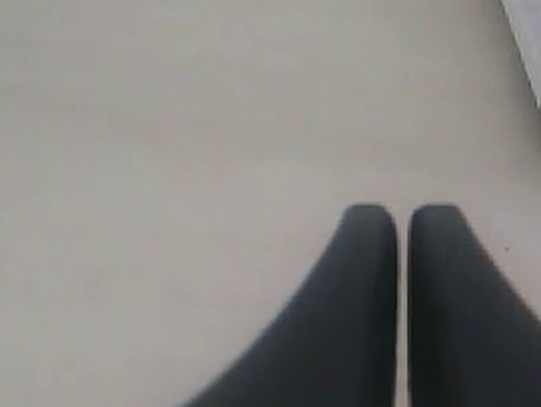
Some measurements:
depth from camera for the point at (298, 158) 418 millimeters
Compare the point at (12, 404) with the point at (258, 262): which one is closer to the camera? the point at (12, 404)
What distance separates the point at (438, 322) from the camera? 88 millimeters
distance camera the point at (330, 228) 390 millimeters
From this vantage point, how far off is the point at (94, 92)? 436 millimeters
